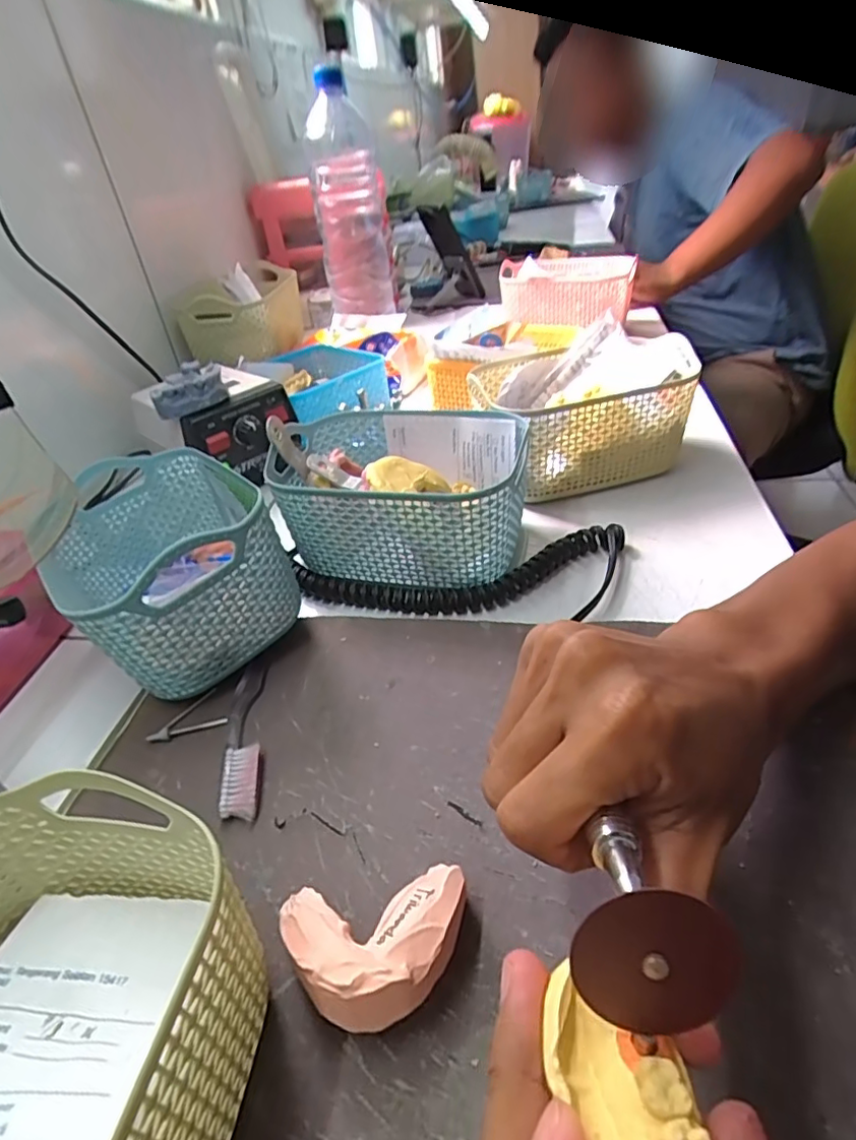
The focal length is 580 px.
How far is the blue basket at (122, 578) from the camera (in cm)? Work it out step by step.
Opposite edges: (77, 477), (267, 649)
Actual size across the view ≈ 16.1 cm
Size in the image = √((267 - 77)² + (649 - 477)²) = 256 px
Depth = focal length · actual size / size in the image = 580 · 16.1 / 256 = 36.5 cm
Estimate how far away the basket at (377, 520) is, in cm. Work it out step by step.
Opposite edges: (264, 480), (526, 480)
Actual size across the view ≈ 18.6 cm
Size in the image = 526 - 264 = 262 px
Depth = focal length · actual size / size in the image = 580 · 18.6 / 262 = 41.2 cm
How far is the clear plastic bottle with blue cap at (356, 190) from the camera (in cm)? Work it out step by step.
Opposite edges: (325, 64), (367, 315)
Actual size across the view ≈ 32.7 cm
Size in the image = √((367 - 325)² + (315 - 64)²) = 254 px
Depth = focal length · actual size / size in the image = 580 · 32.7 / 254 = 74.7 cm
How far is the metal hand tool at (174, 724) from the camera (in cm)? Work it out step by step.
Opposite edges: (146, 741), (228, 718)
Actual size across the view ≈ 4.7 cm
Size in the image = √((228 - 146)² + (741 - 718)²) = 85 px
Depth = focal length · actual size / size in the image = 580 · 4.7 / 85 = 32.1 cm
